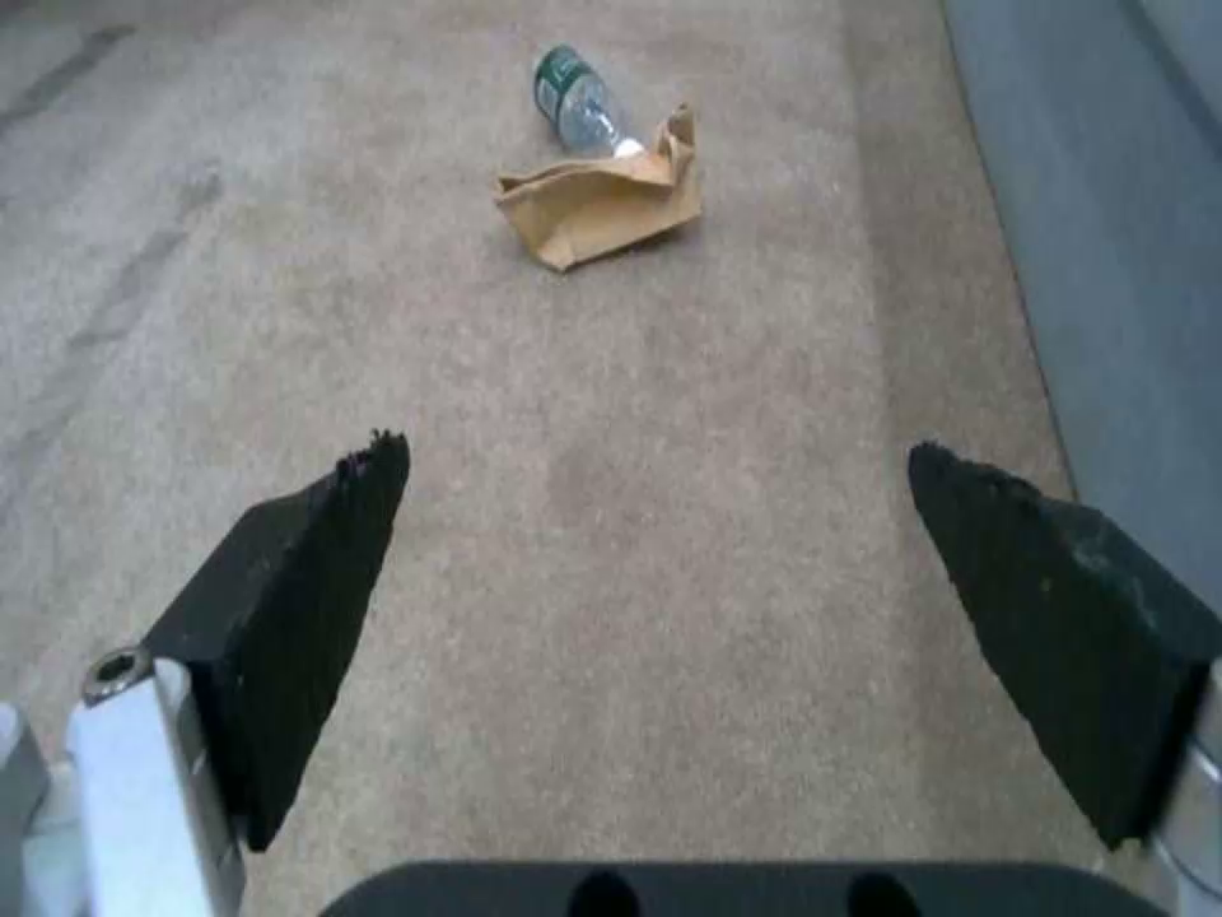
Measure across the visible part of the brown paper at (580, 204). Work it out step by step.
Physical size ~ 15.5 cm
Edge pixels: (517, 229), (692, 161)
Apparent size = sqrt((692 - 517)**2 + (229 - 161)**2) = 188 px
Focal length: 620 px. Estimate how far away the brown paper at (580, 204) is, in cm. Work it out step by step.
Distance from the camera = focal length * physical size / apparent size = 620 * 15.5 / 188 = 51.1 cm
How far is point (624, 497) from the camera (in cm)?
42.3
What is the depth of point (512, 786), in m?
0.331
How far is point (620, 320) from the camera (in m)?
0.511
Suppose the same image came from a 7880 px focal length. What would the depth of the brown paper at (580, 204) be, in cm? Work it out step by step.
Distance from the camera = focal length * physical size / apparent size = 7880 * 15.5 / 188 = 649.7 cm
